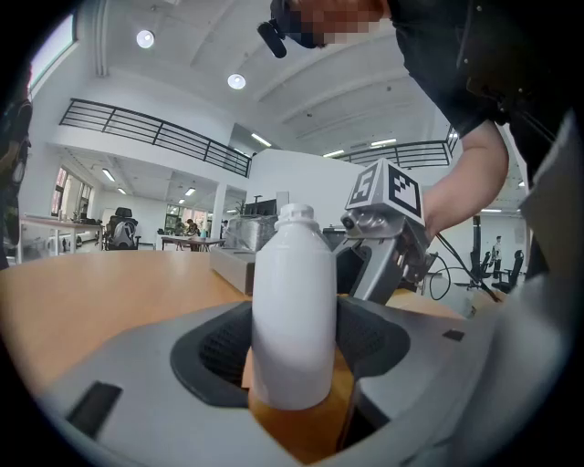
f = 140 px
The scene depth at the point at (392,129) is 19 feet.
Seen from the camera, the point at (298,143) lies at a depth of 28 feet.
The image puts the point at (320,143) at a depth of 28 feet.
